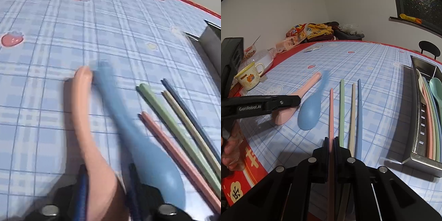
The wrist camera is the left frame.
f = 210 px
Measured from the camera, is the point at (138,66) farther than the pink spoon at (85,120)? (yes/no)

Yes.

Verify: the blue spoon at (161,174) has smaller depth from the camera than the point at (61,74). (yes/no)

Yes.

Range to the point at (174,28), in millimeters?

About 334 mm.

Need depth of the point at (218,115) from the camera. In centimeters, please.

About 21.9 cm.

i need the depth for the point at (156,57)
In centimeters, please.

About 25.0 cm.

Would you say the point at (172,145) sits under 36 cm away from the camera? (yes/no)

Yes.

